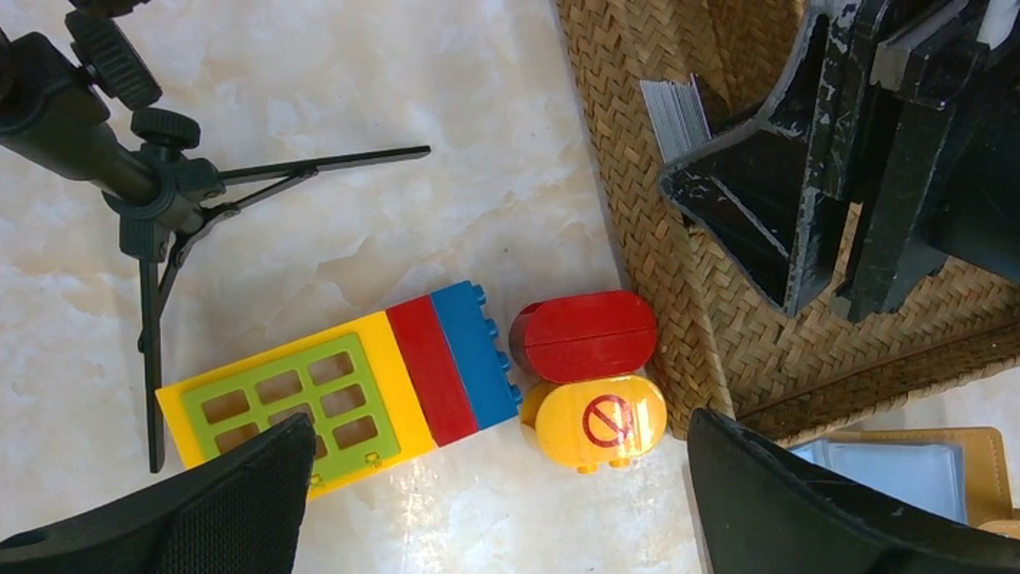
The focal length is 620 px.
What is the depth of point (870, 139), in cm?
14.9
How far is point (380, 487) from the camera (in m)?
0.293
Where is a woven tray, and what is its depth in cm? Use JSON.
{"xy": [805, 373], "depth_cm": 33.7}
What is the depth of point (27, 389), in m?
0.261
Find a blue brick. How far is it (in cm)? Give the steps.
Pixel: (471, 333)
Opposite edges: (453, 285), (503, 419)
Size in the image = sqrt((503 - 453)^2 + (419 - 285)^2) = 143 px
Actual size: about 6.2 cm
Distance = focal length * actual size / size in the image = 620 * 6.2 / 143 = 26.9 cm
